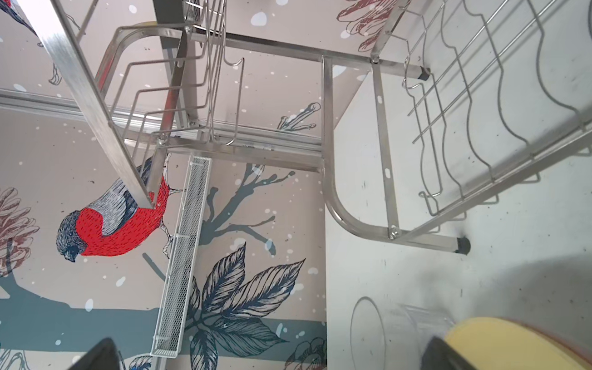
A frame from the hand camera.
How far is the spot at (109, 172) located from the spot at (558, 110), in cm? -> 87.8cm
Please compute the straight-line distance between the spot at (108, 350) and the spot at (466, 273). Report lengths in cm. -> 33.8cm
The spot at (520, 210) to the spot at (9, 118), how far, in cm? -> 109.4cm
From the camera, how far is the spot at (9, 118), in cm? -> 75.9cm
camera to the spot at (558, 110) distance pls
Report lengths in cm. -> 25.8cm
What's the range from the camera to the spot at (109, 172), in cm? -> 77.9cm
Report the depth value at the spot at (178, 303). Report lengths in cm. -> 66.4cm
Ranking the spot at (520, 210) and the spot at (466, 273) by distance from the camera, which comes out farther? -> The spot at (466, 273)
